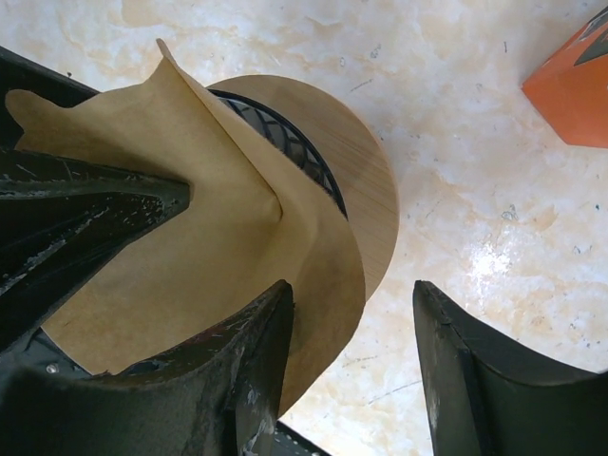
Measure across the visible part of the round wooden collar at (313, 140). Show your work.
Actual span ~ 9.1 cm
Opposite edges: (264, 75), (394, 249)
Span in the image = sqrt((394 - 264)**2 + (249 - 75)**2) = 217 px
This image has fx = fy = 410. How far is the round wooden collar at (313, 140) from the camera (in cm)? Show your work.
Distance = focal length * actual span / span in the image = 410 * 9.1 / 217 = 17.2 cm
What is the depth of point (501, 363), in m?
0.074
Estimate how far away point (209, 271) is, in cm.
15.6
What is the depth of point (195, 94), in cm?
10.9
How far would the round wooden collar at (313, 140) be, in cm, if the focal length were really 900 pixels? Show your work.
Distance = focal length * actual span / span in the image = 900 * 9.1 / 217 = 37.7 cm
